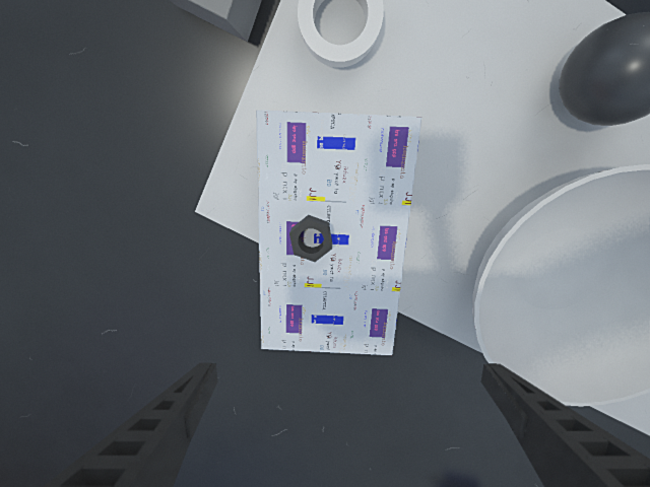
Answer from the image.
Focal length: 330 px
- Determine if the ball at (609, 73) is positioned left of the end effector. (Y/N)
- N
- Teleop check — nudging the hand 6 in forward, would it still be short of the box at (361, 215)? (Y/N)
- N
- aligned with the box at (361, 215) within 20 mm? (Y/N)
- N
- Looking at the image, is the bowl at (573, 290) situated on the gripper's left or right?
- Right
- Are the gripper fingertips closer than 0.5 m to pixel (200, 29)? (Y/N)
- Y
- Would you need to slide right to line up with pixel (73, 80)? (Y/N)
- N
